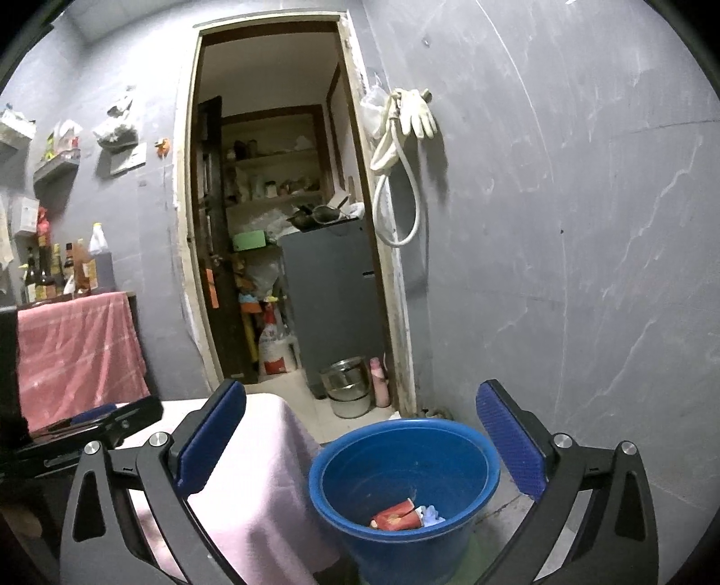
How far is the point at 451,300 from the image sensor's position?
2.822 ft

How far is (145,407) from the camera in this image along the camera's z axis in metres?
0.126

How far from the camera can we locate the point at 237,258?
1793 mm

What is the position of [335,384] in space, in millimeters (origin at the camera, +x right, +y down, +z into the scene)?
(-90, 358, 1136)

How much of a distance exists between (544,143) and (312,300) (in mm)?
1112

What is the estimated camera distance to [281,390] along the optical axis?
1532mm

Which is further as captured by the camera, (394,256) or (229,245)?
(229,245)

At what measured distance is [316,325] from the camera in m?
1.297

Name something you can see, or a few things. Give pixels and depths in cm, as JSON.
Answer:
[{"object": "steel pot", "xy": [348, 390], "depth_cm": 112.3}, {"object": "bluish scrap", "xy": [432, 515], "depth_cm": 40.0}, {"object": "red wrapper", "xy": [396, 520], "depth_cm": 39.3}, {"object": "blue bucket", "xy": [405, 491], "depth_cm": 44.4}]

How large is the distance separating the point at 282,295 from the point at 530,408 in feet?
5.109

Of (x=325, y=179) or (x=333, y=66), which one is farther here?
(x=325, y=179)

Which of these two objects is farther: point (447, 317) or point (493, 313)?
point (447, 317)

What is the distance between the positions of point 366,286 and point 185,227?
86.9 cm

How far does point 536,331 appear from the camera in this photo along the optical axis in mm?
524

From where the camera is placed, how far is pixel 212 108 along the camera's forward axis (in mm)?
1395

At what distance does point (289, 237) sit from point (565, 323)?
112.4 cm

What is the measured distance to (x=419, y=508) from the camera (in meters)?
0.430

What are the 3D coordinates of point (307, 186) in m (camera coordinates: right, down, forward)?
(-0.408, -0.924, 2.099)
